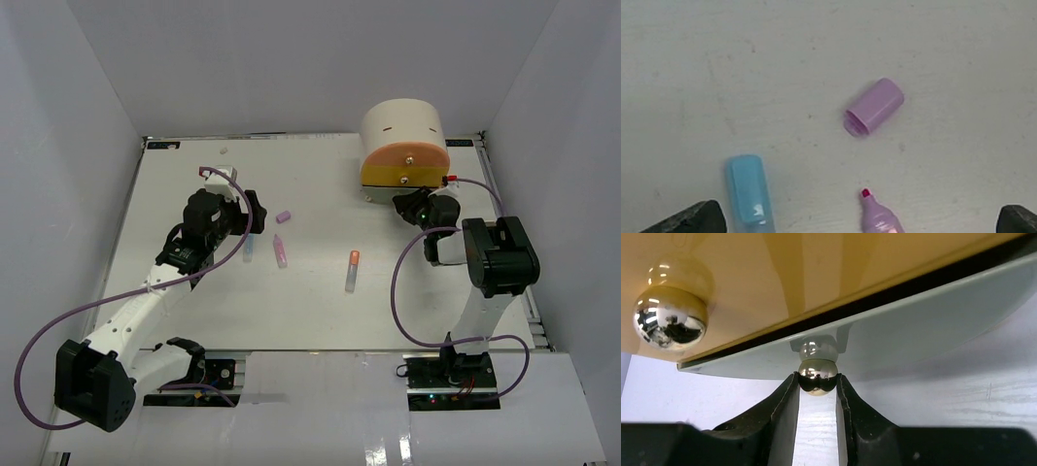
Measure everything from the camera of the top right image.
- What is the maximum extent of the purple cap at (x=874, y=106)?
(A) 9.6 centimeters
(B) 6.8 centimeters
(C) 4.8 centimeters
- (C)
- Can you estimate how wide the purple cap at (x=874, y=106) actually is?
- 2.6 centimeters
